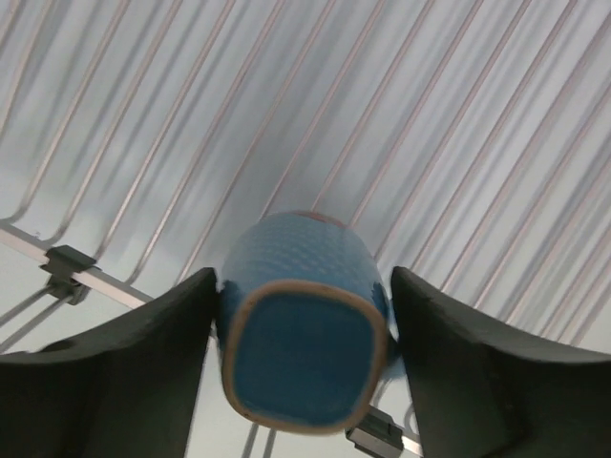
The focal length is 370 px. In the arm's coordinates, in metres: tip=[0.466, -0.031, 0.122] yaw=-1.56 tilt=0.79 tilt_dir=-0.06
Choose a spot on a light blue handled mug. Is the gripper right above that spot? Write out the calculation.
Light blue handled mug: pixel (302, 329)
Spot straight below the gripper: (304, 276)
Offset right in the picture ≈ -0.003 m
Offset up in the picture ≈ -0.008 m
Picture right, in the arm's axes = (cos(yaw), sin(yaw)) = (cos(-1.56), sin(-1.56)) = (0.011, -1.000)
Picture up, in the arm's axes = (-sin(yaw), cos(yaw)) = (1.000, 0.011)
Move = offset right * picture right + offset up * picture up = -0.003 * (0.011, -1.000) + (-0.008) * (1.000, 0.011) = (-0.008, 0.003) m
New position = tip + move = (0.466, -0.031) + (-0.008, 0.003) = (0.458, -0.028) m
Length of the move = sqrt((-0.008)^2 + 0.003^2) = 0.009 m
Lined up (within 0.02 m)? 0.009 < 0.02, so yes
